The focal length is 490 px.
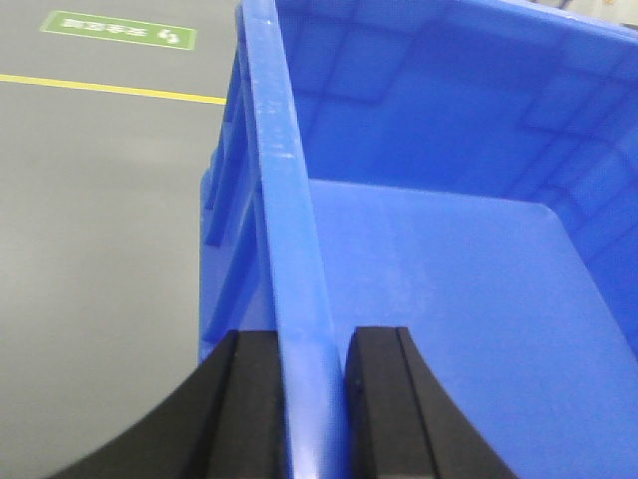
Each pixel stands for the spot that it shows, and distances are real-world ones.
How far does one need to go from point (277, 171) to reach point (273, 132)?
0.048 ft

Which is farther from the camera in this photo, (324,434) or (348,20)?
(348,20)

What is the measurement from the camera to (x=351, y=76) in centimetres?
32.5

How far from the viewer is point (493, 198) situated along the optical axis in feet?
1.36

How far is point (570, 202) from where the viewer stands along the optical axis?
17.40 inches

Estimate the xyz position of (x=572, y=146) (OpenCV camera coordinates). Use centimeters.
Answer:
(20.4, -5.5, 38.1)

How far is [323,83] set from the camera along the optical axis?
1.049 ft

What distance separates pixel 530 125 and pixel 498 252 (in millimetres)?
106

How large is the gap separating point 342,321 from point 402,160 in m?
0.12

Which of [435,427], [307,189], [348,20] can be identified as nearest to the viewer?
[435,427]

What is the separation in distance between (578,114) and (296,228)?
33.6cm

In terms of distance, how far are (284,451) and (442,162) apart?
29.8cm

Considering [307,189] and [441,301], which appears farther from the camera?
[441,301]

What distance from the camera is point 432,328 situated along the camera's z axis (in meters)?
0.33

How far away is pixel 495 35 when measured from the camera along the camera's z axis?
325mm

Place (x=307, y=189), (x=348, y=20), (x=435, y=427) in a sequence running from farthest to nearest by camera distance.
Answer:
(x=348, y=20) > (x=307, y=189) > (x=435, y=427)

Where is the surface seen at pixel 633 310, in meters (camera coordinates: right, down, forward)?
(0.215, 0.062, 0.325)

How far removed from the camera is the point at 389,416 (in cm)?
8.4

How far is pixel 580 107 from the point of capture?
36.3cm

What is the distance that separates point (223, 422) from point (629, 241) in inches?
14.76

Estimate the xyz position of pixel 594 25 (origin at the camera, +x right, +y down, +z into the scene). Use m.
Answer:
(0.188, -0.125, 0.323)

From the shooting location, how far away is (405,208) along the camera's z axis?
40.1 cm

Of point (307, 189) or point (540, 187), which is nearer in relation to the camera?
point (307, 189)
